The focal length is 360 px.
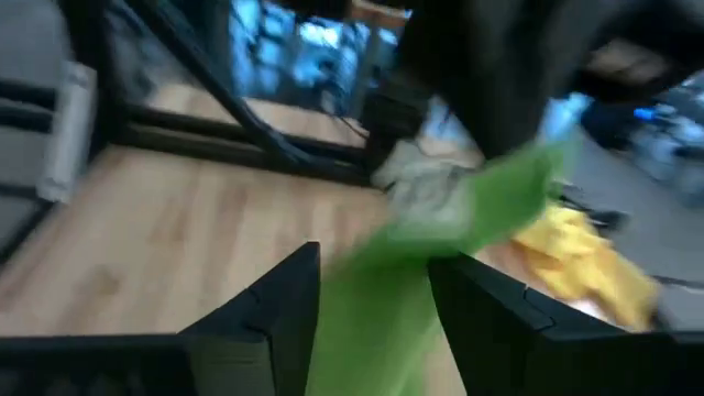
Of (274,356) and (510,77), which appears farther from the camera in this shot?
(510,77)

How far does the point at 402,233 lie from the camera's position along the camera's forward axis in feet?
0.324

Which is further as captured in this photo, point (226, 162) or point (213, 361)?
point (226, 162)

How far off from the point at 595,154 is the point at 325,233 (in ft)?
10.595

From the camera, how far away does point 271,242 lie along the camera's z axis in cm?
41.3

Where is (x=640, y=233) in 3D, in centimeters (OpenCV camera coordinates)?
(179.6, 21.6, 219.0)

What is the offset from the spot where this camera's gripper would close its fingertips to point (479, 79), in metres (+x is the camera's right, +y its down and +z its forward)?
(0.033, -0.059, 0.012)

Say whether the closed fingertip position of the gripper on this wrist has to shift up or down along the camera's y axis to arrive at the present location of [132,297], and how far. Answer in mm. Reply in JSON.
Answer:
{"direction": "down", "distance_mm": 73}

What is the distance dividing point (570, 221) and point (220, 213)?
0.495 meters

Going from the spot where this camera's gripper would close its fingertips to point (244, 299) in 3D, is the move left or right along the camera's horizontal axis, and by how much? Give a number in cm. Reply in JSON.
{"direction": "left", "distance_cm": 3.1}

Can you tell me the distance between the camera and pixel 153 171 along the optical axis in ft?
1.476

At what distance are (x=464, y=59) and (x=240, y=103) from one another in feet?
1.210

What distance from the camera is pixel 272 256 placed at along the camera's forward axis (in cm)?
39.9

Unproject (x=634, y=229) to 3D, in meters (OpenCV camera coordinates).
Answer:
(1.767, 0.190, 2.206)

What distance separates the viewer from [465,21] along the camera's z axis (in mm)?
126

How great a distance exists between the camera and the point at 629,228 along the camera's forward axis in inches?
86.74

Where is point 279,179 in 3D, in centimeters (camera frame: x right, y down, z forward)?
(-9.8, -2.6, 49.6)

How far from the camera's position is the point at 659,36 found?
0.148m

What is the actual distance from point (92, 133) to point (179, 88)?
198 millimetres

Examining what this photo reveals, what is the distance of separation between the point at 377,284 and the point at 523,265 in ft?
1.460

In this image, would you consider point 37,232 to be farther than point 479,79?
Yes

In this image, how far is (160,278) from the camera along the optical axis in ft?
1.140

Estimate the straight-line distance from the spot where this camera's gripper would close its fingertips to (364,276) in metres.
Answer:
0.008

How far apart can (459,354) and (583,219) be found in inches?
22.33

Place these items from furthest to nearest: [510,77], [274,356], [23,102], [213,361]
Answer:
[23,102] → [510,77] → [274,356] → [213,361]

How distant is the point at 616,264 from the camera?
1.630 feet

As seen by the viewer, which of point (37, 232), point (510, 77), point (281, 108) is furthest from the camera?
point (281, 108)
